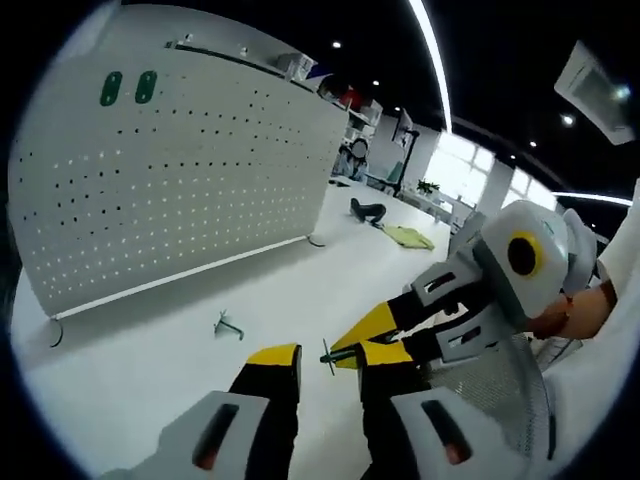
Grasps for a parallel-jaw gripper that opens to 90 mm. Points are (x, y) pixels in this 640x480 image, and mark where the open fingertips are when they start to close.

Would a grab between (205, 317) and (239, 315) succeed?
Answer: Yes

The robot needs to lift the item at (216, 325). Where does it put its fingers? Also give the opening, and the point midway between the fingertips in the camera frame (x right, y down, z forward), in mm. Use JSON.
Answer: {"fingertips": [[210, 311], [233, 342]], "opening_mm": 68, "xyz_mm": [-156, 121, 272]}

